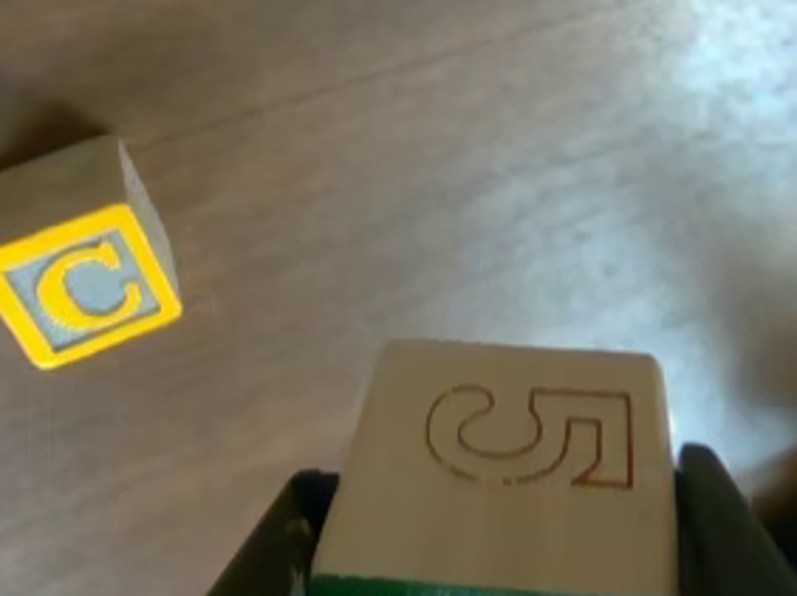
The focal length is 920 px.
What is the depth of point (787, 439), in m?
0.354
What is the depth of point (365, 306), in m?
0.241
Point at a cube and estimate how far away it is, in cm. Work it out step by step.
Position in the image: (74, 272)
Opposite edges: (33, 162), (107, 345)
Apparent size = √((107 - 33)² + (345 - 162)²) = 197 px
True size ≈ 3.9 cm
Distance = focal length × true size / apparent size = 920 × 3.9 / 197 = 18.2 cm
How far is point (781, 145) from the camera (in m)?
0.271
